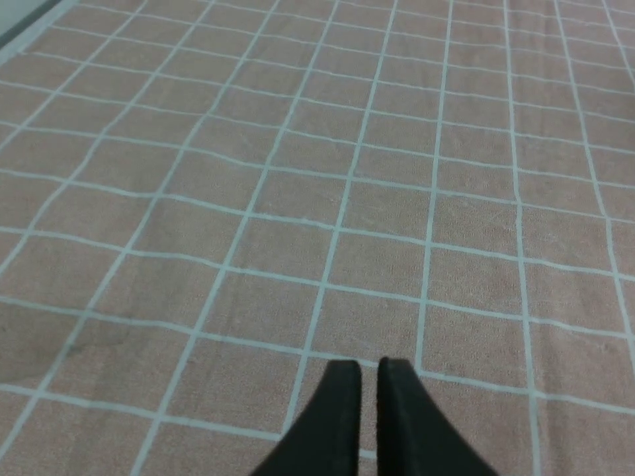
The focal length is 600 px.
For the log: distance between the spot at pixel 514,170 and the spot at pixel 238,45? Report lengths in m.
0.221
nearer the camera? the spot at pixel 124,443 or the spot at pixel 149,162
spot at pixel 124,443
What's the depth of the spot at pixel 238,45 in this frame? Report lengths in m.
0.445
The spot at pixel 373,199 is how far from the camera? Report lengths in m.
0.329
how about the spot at pixel 344,43, is it farther than 0.23 m from the camera
(Y/N)
Y
Would you say the spot at pixel 594,181 lies more than 0.2 m from where the camera is? (Y/N)
Y
